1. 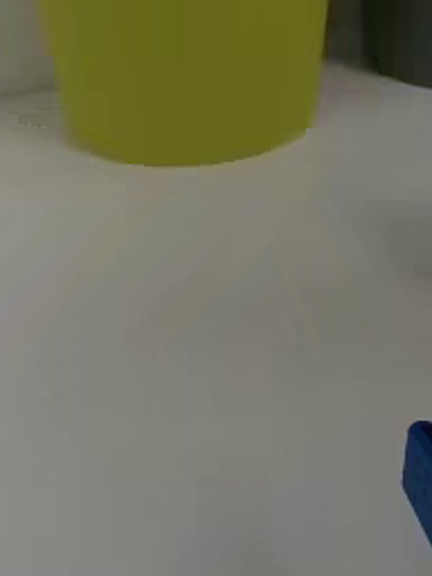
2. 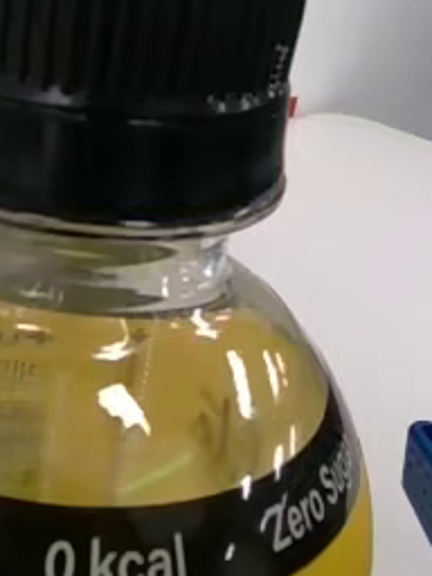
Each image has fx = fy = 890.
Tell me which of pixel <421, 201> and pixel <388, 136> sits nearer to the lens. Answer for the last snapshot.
pixel <421, 201>

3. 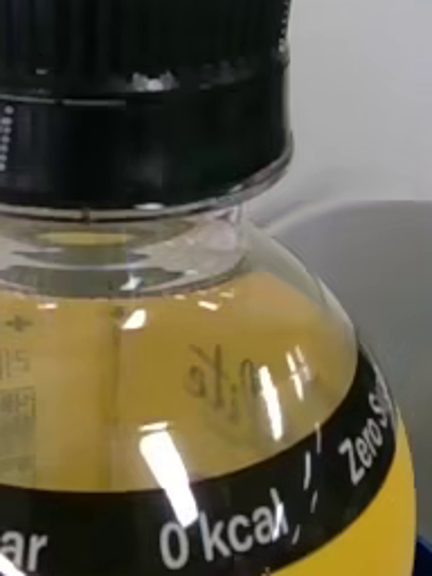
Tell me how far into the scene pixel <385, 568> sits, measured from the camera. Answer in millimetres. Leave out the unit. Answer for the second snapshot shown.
311

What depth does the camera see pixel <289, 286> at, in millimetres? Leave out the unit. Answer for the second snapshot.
480

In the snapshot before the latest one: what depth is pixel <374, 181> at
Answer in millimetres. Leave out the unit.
662

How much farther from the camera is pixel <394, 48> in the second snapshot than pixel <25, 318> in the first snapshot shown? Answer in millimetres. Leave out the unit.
395

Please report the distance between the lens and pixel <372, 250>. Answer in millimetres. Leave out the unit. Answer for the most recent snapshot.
440

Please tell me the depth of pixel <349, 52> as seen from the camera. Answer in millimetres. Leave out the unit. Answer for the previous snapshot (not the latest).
736

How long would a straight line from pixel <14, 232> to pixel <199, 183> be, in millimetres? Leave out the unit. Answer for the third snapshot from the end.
105

